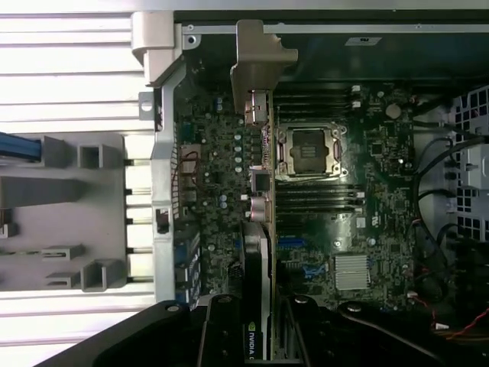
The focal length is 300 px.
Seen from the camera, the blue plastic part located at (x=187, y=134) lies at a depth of 389 mm.
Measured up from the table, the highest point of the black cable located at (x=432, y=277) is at 20 mm.
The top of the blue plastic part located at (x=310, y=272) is 18 mm above the table.
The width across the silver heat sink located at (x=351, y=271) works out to 45 mm.
